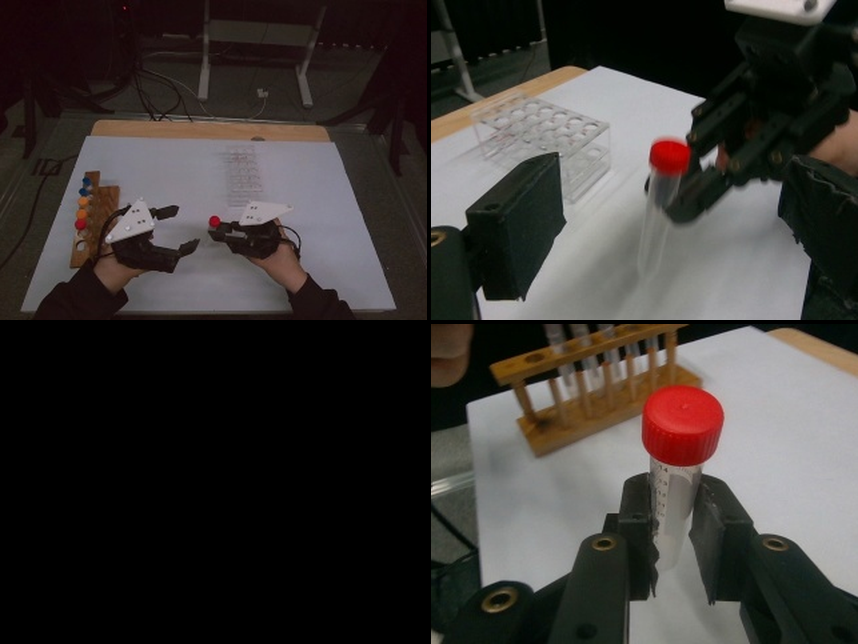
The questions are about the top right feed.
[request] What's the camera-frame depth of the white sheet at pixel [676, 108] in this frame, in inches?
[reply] That's 21in.
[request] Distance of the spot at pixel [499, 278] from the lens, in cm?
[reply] That's 8cm.
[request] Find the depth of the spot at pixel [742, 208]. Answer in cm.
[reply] 36cm.
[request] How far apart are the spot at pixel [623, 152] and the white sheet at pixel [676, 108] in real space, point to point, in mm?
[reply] I get 167mm.
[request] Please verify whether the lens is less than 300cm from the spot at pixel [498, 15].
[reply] yes
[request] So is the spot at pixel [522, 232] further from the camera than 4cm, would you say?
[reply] yes
